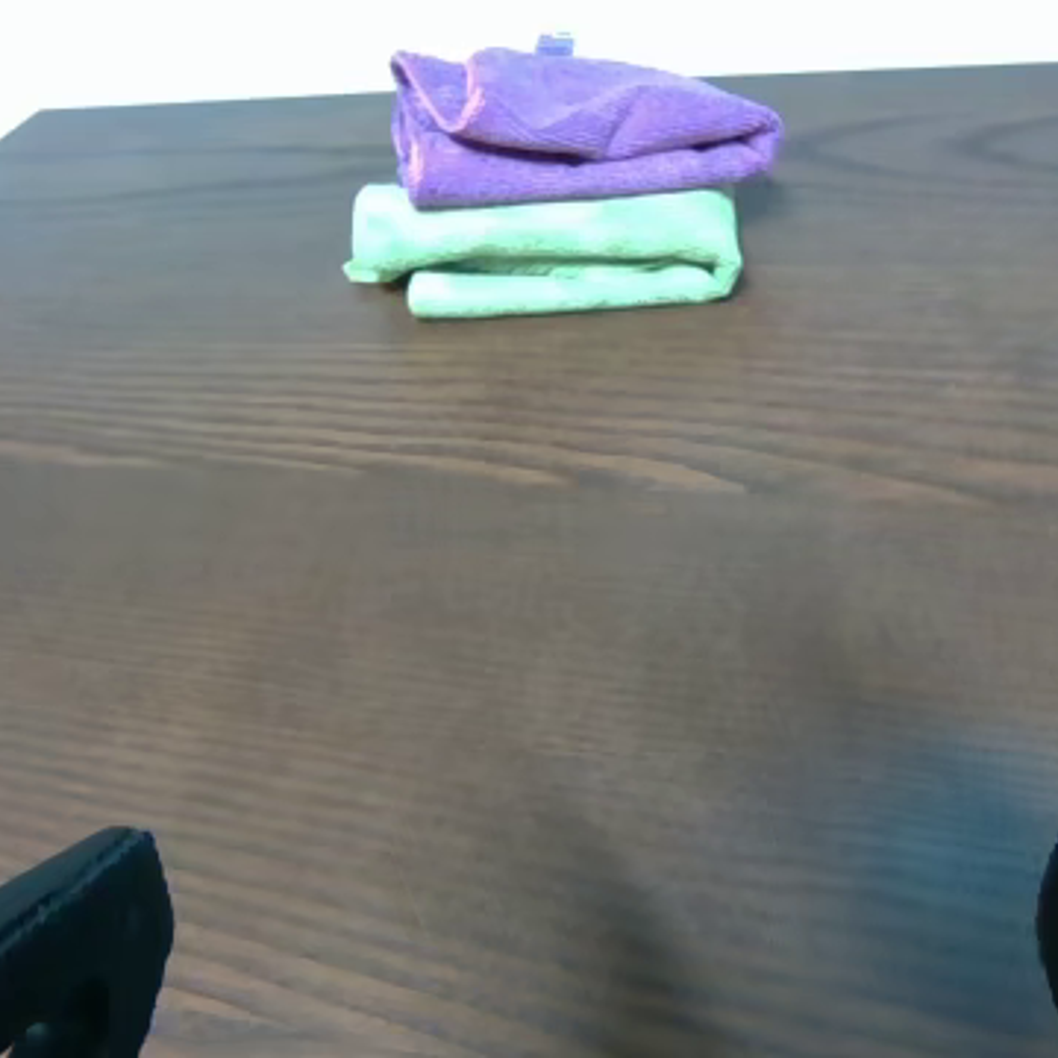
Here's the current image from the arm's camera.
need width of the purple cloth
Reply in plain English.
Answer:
5.4 centimetres or so.
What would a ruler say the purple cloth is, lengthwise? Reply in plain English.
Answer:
15.4 centimetres end to end.
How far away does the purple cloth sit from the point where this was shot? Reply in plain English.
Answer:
36.6 centimetres from the camera.
